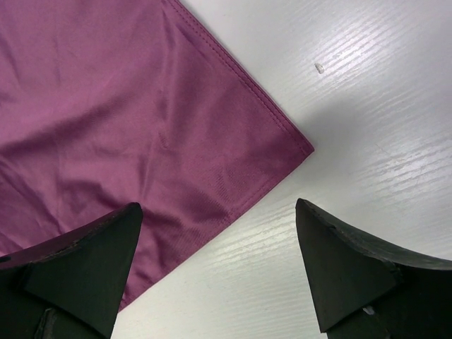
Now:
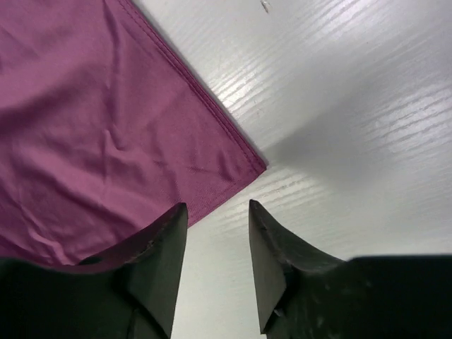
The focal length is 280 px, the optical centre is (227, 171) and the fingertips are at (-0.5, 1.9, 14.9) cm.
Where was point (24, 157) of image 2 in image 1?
[70, 169]
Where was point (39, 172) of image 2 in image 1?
[84, 182]
